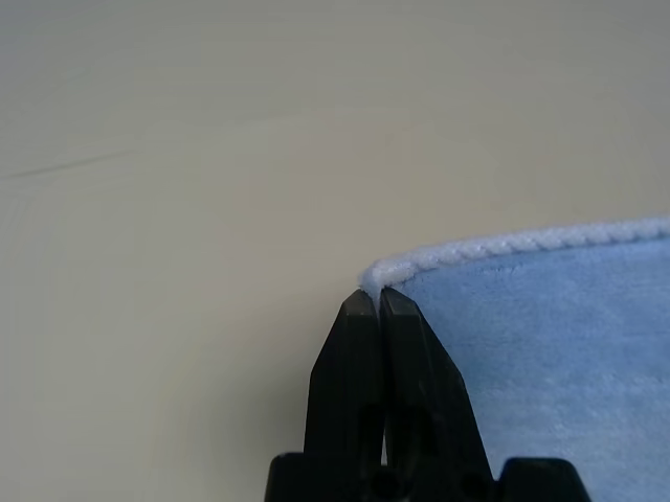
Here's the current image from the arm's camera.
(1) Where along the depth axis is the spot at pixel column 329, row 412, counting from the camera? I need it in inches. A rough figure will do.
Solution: Somewhere near 3 inches.
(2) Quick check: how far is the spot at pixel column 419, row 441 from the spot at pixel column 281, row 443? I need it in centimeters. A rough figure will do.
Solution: Around 14 centimeters, point to point.
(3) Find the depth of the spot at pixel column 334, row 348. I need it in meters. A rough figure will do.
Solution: Close to 0.08 meters.
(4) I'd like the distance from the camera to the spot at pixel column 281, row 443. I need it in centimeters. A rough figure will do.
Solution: Approximately 19 centimeters.
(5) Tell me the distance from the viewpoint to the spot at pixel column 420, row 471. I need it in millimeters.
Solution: I'd say 62 millimeters.
